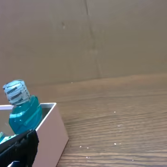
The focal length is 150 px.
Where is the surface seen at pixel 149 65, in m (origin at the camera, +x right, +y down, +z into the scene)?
(0.262, -0.073, 0.564)

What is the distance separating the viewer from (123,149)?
29.6 cm

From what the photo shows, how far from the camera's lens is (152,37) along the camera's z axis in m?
0.52

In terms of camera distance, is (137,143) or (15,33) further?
(15,33)

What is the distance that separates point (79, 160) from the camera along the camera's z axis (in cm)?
30.2

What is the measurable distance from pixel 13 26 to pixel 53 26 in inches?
6.30

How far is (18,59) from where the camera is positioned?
26.88 inches

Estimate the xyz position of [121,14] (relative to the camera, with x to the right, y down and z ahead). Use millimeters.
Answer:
(134, -241, 509)

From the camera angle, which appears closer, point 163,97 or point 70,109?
point 163,97

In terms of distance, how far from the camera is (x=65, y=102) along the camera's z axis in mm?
524

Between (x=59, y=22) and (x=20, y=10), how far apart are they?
0.15 meters

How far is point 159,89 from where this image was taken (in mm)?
461

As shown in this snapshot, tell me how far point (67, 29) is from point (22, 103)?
15.63 inches

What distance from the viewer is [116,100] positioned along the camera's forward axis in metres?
0.46

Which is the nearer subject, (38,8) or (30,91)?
(38,8)

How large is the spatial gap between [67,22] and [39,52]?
6.94 inches

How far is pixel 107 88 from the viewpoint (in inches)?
21.34

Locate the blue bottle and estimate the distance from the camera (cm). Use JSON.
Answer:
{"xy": [22, 113], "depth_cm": 25.6}
